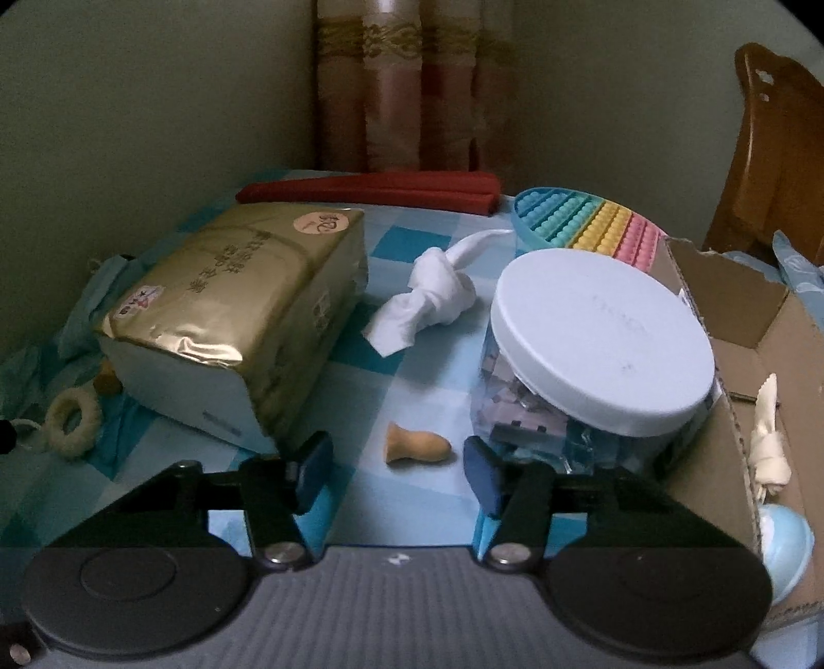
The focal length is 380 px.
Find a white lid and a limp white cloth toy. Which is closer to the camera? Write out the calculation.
White lid: pixel (590, 333), depth ~ 12.1 cm
Limp white cloth toy: pixel (442, 294), depth ~ 20.6 cm
Compare the depths: 12.1 < 20.6
Closer to the camera: white lid
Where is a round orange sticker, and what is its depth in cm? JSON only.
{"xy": [319, 222], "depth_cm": 18.9}
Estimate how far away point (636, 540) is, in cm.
5.7
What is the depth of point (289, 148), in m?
0.486
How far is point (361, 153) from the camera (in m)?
0.525
